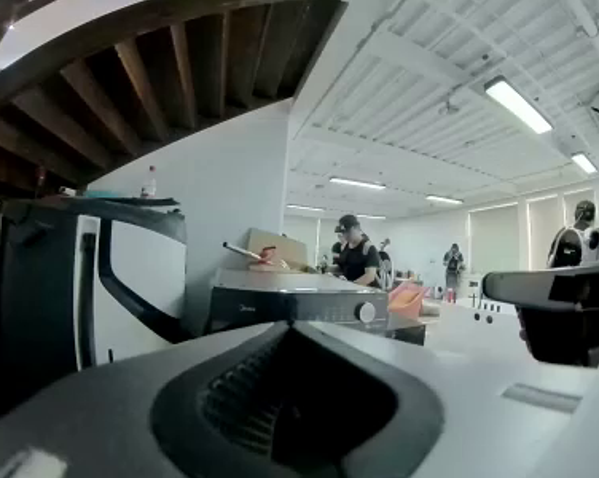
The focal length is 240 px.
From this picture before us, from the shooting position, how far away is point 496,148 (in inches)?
121.61

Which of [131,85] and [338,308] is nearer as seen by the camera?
[338,308]

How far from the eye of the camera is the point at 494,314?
2561 millimetres

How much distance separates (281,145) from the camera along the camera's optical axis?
229.2cm

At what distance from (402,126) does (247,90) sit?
7.177ft

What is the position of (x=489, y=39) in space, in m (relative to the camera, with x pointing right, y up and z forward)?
(1.305, 1.286, 1.040)

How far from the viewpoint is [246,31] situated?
44.65 inches

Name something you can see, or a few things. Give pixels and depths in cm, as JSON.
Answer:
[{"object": "washing machine", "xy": [301, 306], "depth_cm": 72.2}]

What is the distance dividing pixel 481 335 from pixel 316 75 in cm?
356.1

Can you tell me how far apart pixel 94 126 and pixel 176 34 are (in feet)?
2.67

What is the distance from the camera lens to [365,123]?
2.93 m

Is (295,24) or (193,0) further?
(295,24)

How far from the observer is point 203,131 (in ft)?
6.39

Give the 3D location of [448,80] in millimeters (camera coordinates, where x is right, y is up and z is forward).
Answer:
(1357, 1377, 1684)

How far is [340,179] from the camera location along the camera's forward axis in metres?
4.94

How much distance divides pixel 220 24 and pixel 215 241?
1.64m

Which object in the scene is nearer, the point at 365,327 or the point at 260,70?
the point at 365,327

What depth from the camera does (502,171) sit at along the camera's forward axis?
390.8cm
